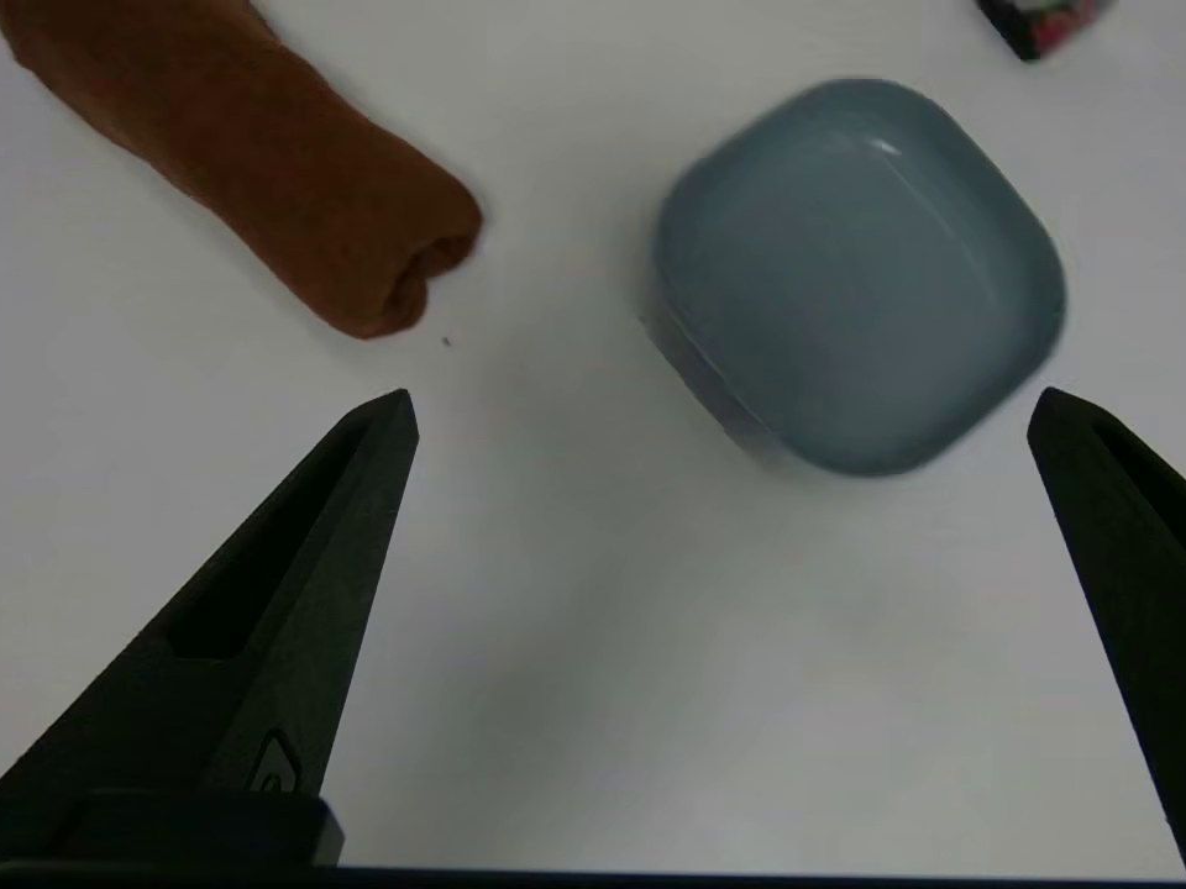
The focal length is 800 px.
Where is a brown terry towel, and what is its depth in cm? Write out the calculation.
Position in the image: (176, 72)
Opposite edges: (181, 189), (294, 53)
Apparent size = sqrt((294 - 181)^2 + (189 - 53)^2) = 177 px
Actual size ≈ 5.5 cm
Distance from the camera = focal length * actual size / apparent size = 800 * 5.5 / 177 = 24.9 cm
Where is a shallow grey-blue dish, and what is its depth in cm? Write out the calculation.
Position in the image: (861, 267)
Opposite edges: (740, 134), (974, 424)
Apparent size = sqrt((974 - 740)^2 + (424 - 134)^2) = 373 px
Actual size ≈ 13.6 cm
Distance from the camera = focal length * actual size / apparent size = 800 * 13.6 / 373 = 29.2 cm
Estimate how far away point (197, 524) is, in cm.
26.5
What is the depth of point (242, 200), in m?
0.240
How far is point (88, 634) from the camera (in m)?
0.255
